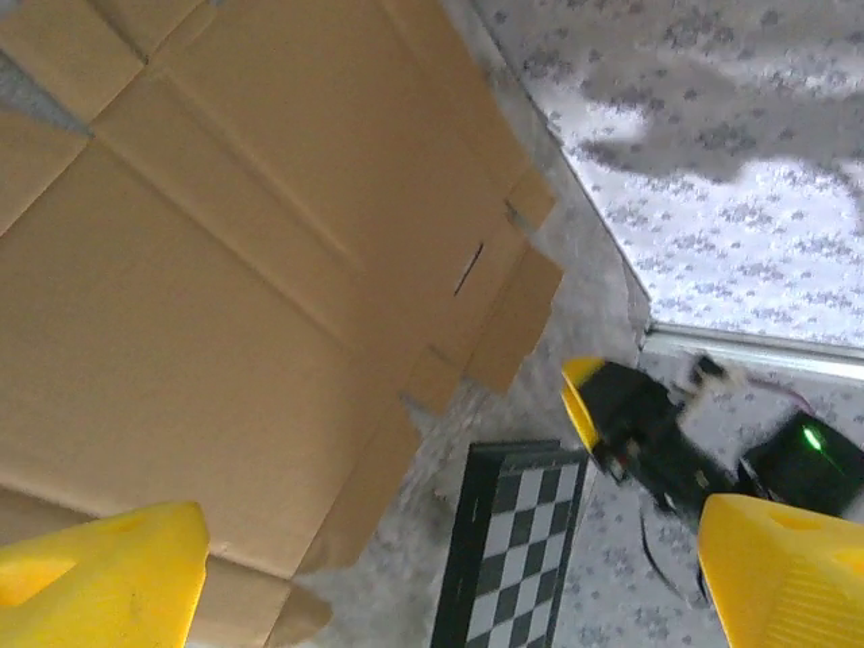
(1) Determine the axial distance between the fingertips and the cardboard at (274, 250). Answer in cm. Reply in plain English.
Solution: I'd say 25.7 cm.
(2) how much left or right till im lined up with the cardboard at (274, 250)
Answer in cm. Reply in plain English.
Solution: 11.0 cm left, more or less.
